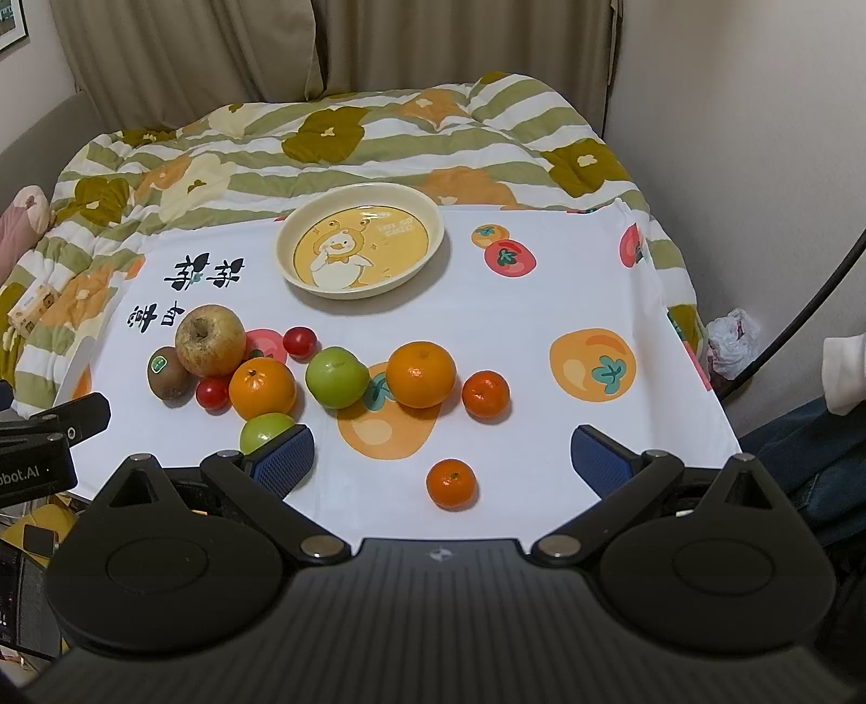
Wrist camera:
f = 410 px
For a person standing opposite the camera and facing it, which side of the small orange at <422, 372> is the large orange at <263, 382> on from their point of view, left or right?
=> right
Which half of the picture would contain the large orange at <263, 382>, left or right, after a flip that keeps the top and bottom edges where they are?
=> right
